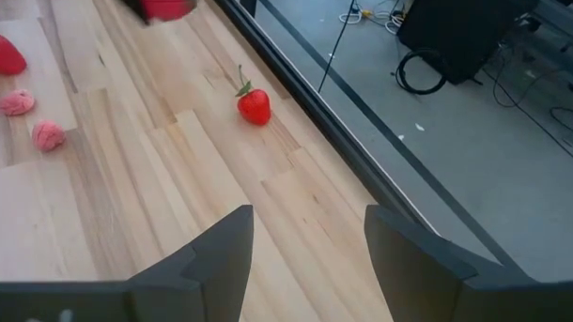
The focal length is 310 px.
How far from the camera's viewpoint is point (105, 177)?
29.6 cm

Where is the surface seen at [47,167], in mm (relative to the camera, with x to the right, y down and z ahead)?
(-230, 6, 289)

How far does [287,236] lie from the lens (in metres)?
0.30

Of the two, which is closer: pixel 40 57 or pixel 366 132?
pixel 40 57

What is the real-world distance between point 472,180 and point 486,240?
341mm

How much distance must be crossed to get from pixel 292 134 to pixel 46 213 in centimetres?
26.1

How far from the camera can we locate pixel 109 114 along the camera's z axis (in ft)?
1.11

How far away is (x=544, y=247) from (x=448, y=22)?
1424 mm

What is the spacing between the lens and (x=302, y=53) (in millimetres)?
1959

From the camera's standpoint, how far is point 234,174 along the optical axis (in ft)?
1.08

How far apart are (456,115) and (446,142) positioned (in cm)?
28.0

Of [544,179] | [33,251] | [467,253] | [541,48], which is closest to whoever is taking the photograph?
[467,253]

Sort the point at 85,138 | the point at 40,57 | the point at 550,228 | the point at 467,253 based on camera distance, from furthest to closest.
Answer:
the point at 550,228, the point at 40,57, the point at 85,138, the point at 467,253

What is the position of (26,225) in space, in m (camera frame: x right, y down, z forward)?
(-0.222, 0.055, 0.256)

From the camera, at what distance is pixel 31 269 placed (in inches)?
9.40

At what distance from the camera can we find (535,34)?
2020 millimetres

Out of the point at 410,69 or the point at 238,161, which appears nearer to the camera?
the point at 238,161

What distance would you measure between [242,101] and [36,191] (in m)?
0.22

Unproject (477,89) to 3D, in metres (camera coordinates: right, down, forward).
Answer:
(1.350, -0.504, 2.144)

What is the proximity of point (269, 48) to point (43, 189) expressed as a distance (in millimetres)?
330

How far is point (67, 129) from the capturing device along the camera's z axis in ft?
1.04

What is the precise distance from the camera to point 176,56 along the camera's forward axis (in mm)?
418
